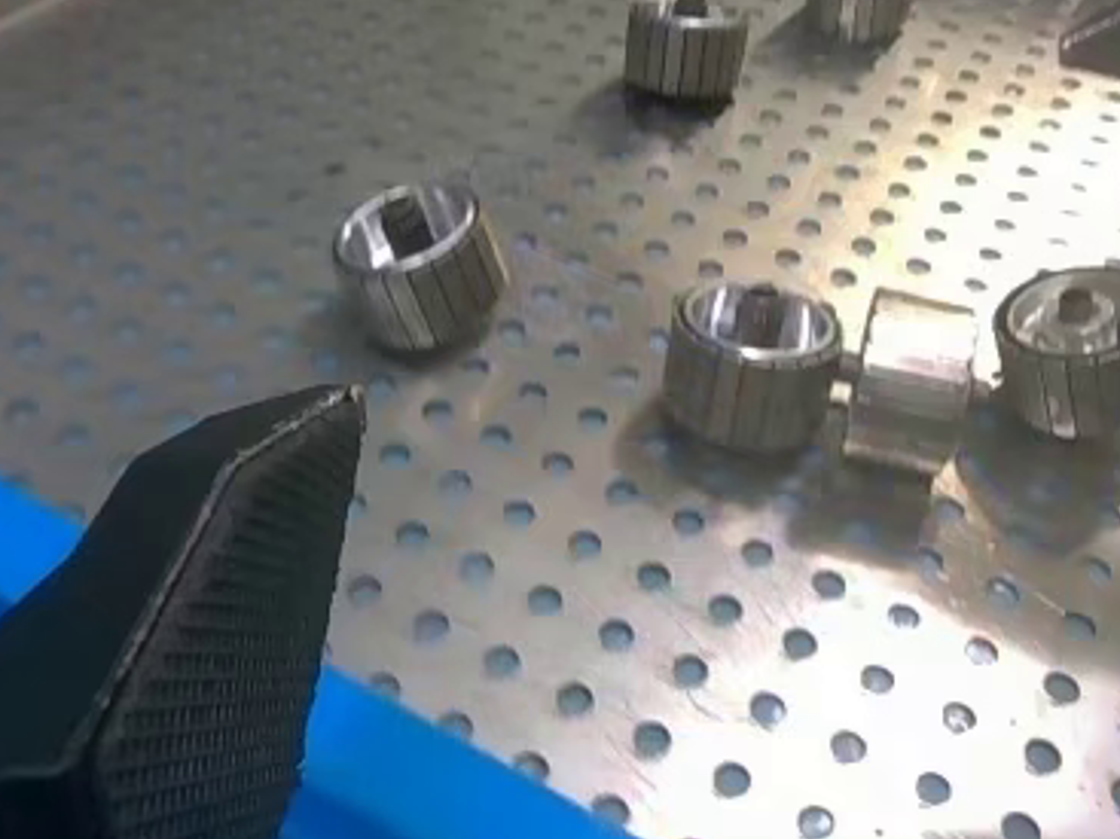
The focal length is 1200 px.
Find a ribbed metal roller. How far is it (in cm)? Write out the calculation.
Position in the image: (1069, 376)
Endpoints: (1073, 269), (1091, 436)
Apparent size = sqrt((1091 - 1073)^2 + (436 - 269)^2) = 168 px
Real size: about 3.4 cm
Distance from the camera = focal length * real size / apparent size = 1200 * 3.4 / 168 = 24.3 cm
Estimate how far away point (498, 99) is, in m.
0.334
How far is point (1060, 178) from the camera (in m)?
0.315
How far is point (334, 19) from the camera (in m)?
0.368
